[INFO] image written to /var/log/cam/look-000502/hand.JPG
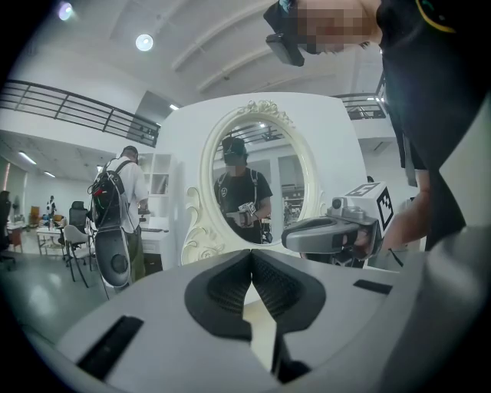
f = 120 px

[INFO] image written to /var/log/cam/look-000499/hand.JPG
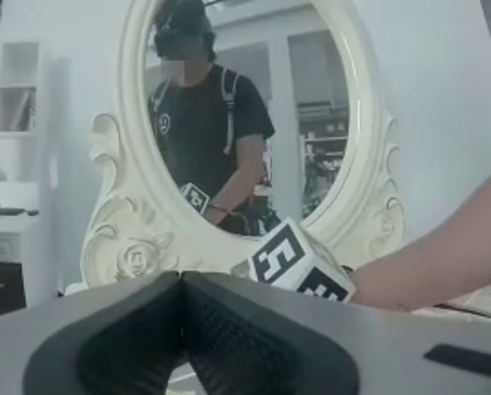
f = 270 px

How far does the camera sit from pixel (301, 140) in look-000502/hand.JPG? 542 mm
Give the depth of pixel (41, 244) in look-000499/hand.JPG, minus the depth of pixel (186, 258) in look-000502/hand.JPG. 999 mm
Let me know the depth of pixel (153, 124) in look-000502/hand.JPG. 2760 mm
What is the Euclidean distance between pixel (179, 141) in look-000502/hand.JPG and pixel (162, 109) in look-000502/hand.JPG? 2631 mm
